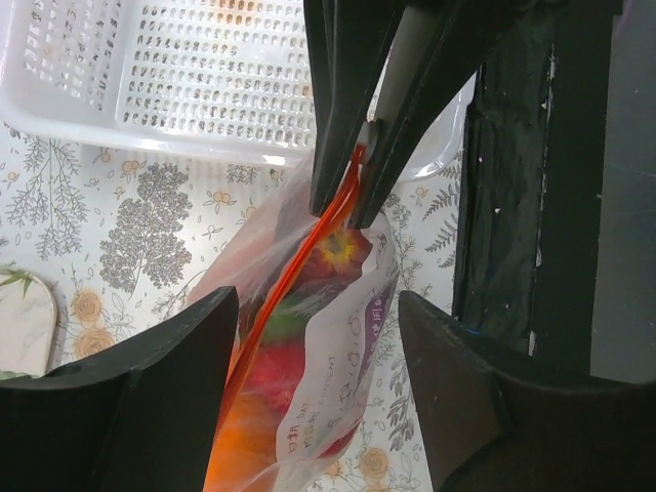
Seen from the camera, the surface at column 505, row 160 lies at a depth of 15 in.
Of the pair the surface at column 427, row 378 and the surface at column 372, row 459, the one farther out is the surface at column 372, row 459.
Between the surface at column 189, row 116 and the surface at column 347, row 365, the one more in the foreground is the surface at column 347, row 365.
